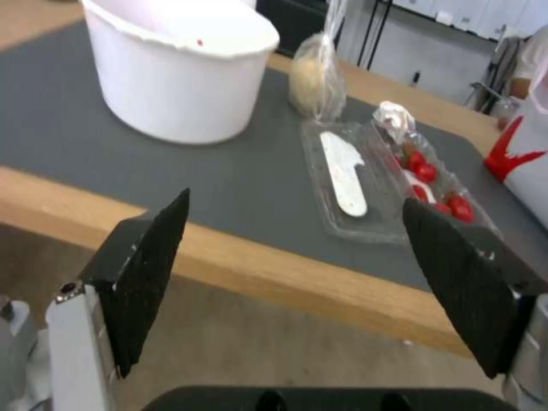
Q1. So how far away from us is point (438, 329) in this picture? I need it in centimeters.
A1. 23.8 centimeters

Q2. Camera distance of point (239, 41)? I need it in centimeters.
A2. 39.6 centimeters

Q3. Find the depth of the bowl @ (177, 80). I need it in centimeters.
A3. 25.7 centimeters

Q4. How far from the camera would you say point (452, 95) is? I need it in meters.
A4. 2.948 meters

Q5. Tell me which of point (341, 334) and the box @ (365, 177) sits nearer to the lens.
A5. the box @ (365, 177)

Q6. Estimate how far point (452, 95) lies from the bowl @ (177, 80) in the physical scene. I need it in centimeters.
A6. 346.1 centimeters

